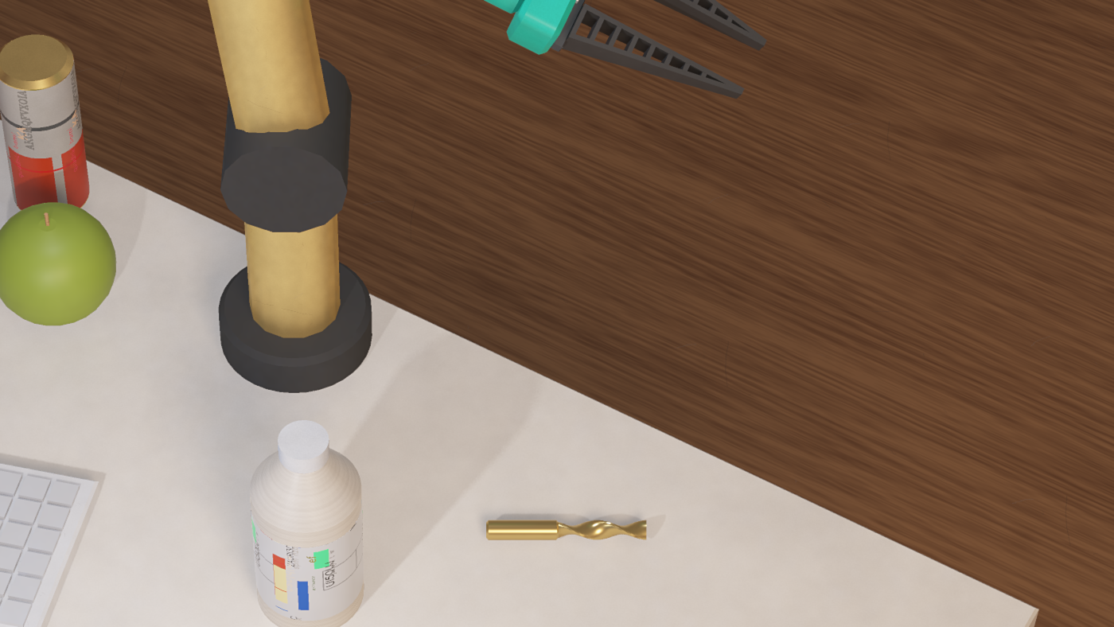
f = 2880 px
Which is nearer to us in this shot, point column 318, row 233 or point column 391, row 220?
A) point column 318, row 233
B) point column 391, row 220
A
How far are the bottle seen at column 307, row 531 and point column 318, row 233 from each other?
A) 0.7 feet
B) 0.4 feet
A
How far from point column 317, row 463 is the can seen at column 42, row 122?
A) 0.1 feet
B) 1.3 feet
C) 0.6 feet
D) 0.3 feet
B
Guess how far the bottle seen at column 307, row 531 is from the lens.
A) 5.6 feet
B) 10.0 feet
A
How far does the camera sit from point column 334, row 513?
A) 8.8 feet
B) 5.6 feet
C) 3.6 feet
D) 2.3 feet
B
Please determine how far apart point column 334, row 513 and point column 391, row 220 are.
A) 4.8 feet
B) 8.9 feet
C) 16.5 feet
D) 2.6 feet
A
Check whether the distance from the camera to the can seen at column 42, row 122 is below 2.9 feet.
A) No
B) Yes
A
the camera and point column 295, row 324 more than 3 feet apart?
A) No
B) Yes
B
